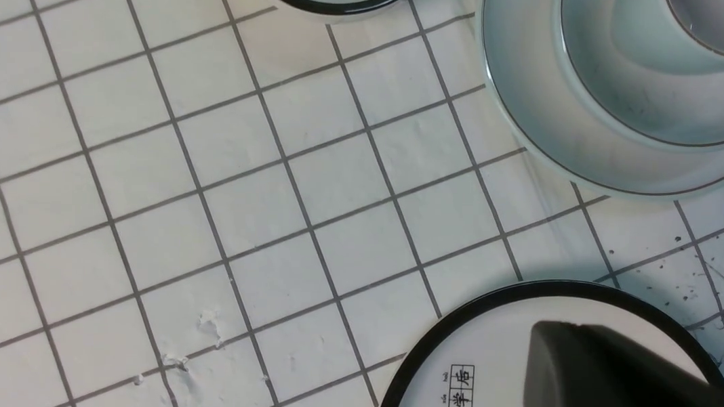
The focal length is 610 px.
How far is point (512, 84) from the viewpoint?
32.0cm

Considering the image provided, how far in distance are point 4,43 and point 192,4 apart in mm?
99

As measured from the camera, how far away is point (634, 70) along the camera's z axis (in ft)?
1.075

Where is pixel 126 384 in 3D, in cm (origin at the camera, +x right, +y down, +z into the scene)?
(-11.8, 9.1, 30.6)

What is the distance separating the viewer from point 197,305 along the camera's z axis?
1.022 ft

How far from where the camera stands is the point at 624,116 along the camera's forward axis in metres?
0.320

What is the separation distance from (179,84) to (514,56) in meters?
0.176

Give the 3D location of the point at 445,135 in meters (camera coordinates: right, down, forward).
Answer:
(0.045, -0.036, 0.329)

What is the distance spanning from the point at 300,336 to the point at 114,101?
15.6cm

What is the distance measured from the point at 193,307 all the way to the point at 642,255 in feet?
0.778

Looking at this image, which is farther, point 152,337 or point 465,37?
point 465,37

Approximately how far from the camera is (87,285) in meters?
0.308

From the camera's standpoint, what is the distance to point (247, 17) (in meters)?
0.326

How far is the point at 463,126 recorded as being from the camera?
13.01 inches

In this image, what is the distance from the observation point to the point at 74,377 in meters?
0.304

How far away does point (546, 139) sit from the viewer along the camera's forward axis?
1.049 feet

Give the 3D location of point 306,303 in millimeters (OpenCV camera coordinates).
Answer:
(-29, 52, 316)

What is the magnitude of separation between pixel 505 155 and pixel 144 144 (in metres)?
0.191

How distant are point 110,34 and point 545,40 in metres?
0.228
